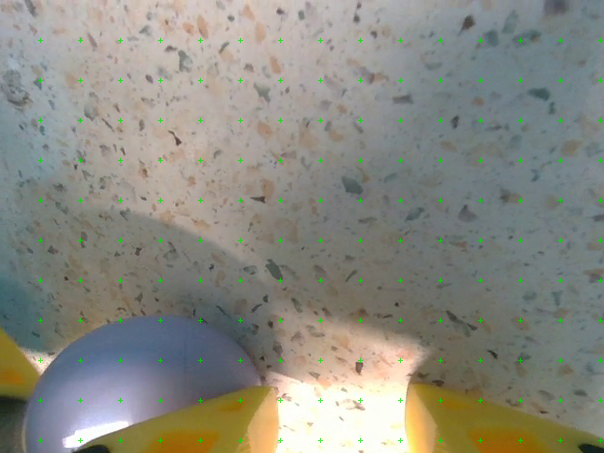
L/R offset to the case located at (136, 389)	Left 40 mm.
